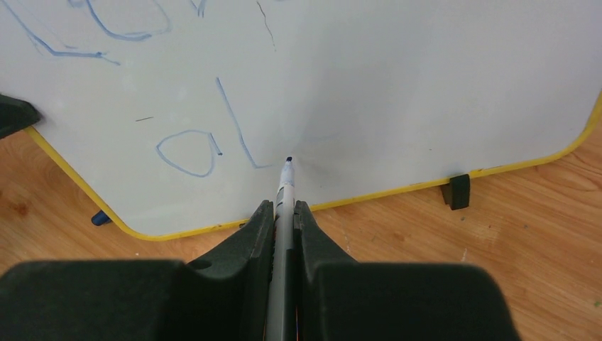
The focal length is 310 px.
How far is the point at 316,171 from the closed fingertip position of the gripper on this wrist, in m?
0.069

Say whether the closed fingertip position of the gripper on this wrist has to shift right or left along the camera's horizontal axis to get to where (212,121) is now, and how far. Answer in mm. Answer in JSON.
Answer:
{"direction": "left", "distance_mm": 46}

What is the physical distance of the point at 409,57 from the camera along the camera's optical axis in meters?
0.164

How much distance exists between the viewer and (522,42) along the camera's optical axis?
16.1cm

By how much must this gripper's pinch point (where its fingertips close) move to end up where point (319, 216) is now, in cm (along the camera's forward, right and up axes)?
(11.4, 2.4, -2.1)

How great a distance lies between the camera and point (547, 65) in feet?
0.559

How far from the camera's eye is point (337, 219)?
26.0 centimetres

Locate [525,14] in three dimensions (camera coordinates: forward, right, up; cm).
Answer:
(15.3, 11.5, 7.8)

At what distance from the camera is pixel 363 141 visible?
19.8cm

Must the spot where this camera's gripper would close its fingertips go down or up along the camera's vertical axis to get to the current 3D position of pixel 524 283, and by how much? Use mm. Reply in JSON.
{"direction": "down", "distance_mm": 67}

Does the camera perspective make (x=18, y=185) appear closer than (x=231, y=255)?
No

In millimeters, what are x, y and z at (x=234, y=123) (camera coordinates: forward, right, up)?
(185, -39, 28)

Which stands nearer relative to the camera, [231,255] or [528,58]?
[231,255]

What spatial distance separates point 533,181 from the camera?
24.2 centimetres

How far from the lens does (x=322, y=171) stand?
0.700 feet

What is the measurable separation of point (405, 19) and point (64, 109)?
19.2 cm

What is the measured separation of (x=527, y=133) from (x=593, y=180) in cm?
9.2

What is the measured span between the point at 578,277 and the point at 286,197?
0.774ft

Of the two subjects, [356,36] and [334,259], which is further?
[356,36]

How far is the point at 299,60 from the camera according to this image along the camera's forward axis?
16.2cm

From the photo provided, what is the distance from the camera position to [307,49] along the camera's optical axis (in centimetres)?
15.9

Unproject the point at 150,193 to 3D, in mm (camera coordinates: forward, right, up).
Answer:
(217, -106, -17)

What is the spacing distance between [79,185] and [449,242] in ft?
0.904

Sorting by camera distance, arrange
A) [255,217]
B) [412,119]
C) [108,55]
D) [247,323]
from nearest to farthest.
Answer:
[247,323], [255,217], [108,55], [412,119]

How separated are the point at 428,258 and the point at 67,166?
26.8 cm

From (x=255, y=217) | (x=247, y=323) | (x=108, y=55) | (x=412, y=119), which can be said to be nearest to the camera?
(x=247, y=323)

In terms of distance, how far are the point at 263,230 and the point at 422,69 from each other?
0.129 metres
